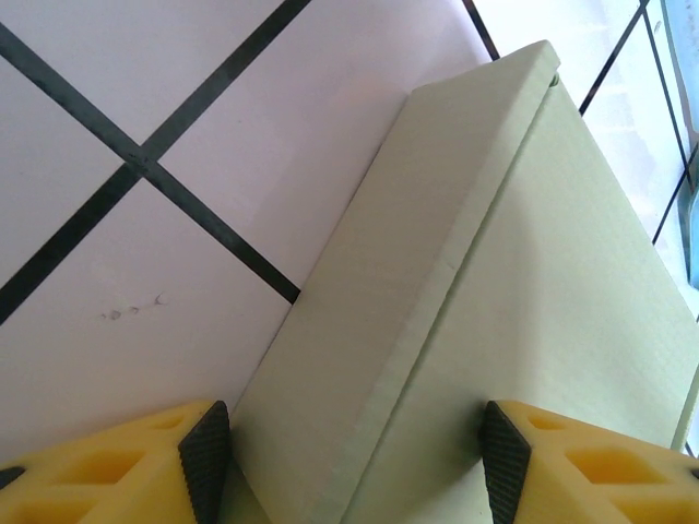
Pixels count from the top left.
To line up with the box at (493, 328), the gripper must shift right.
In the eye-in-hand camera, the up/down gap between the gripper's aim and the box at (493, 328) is 1.9 cm up.
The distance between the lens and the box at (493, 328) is 9.2 cm.
